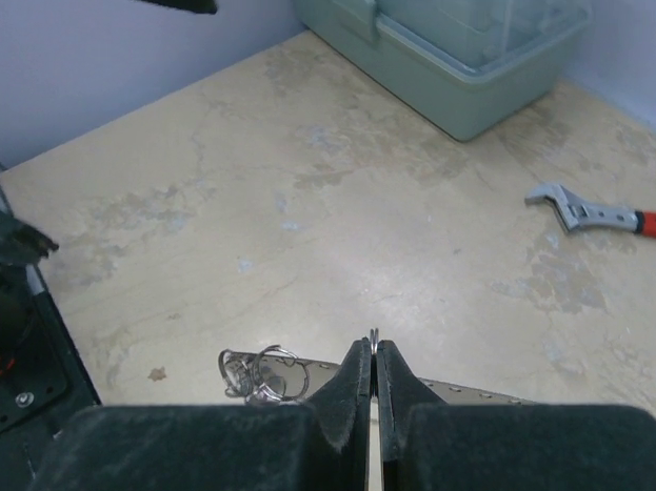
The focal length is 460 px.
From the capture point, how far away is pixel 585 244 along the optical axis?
0.473m

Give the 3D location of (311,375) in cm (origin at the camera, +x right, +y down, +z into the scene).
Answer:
(-1.5, 12.3, 43.2)

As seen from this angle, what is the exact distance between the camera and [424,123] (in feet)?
2.000

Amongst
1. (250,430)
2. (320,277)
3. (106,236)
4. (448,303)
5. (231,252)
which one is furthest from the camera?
(106,236)

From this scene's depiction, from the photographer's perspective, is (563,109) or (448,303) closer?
(448,303)

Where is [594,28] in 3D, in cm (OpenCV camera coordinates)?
(36.5, -29.8, 58.9)

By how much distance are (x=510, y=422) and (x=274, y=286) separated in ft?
1.537

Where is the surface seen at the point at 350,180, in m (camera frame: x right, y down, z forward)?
(0.028, -0.080, 0.567)

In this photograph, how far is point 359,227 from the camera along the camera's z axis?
0.525 m

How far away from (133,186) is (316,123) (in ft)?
0.815

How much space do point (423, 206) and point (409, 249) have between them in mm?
64

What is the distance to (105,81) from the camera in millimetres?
677

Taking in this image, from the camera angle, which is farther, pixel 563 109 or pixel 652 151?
pixel 563 109

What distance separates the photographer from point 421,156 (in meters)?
0.576

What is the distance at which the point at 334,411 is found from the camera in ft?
0.272

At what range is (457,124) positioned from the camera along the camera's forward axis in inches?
21.86

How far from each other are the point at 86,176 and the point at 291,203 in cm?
27.8

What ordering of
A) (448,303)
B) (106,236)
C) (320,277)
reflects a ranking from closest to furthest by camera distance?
1. (448,303)
2. (320,277)
3. (106,236)

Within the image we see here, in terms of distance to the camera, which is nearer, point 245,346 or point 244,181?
point 245,346

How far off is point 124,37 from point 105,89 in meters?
0.078

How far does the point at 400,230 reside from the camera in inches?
20.27

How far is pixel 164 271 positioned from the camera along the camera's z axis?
1.723 feet

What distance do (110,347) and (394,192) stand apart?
34.6cm
